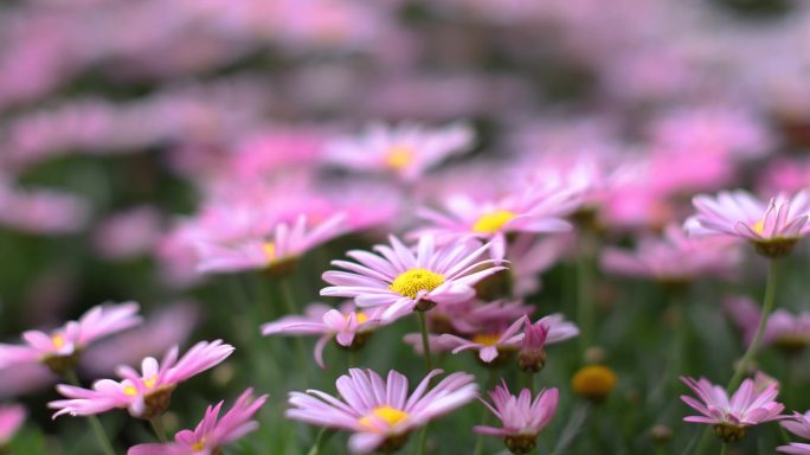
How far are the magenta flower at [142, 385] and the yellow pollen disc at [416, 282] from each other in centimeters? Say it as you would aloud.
Seven centimetres.

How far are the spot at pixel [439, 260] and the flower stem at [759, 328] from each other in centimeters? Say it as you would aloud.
Nine centimetres.

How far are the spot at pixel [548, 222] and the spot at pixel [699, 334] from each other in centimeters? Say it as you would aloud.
Thirteen centimetres.

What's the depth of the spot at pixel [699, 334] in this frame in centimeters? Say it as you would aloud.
Forty-eight centimetres.

